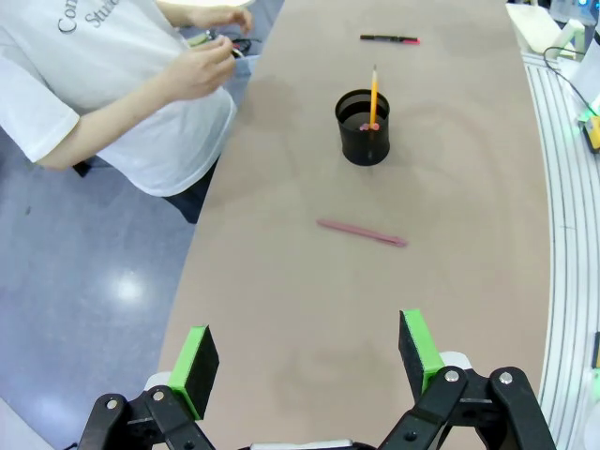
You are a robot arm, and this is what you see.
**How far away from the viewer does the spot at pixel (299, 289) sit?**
51.4 centimeters.

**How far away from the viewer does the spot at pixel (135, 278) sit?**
172.3 centimeters.

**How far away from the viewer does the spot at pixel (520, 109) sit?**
53.2 centimeters.

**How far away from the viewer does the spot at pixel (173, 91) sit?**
46.1 centimeters.

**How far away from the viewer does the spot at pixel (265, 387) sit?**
47.0 centimeters.

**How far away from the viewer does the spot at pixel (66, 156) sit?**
44.0 centimeters.

